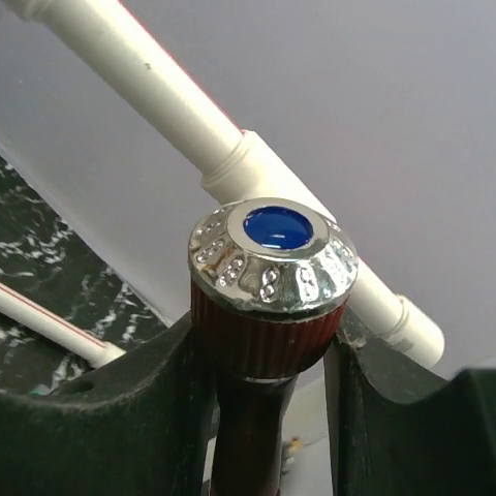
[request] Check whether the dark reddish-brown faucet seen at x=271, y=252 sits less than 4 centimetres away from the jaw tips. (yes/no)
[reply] No.
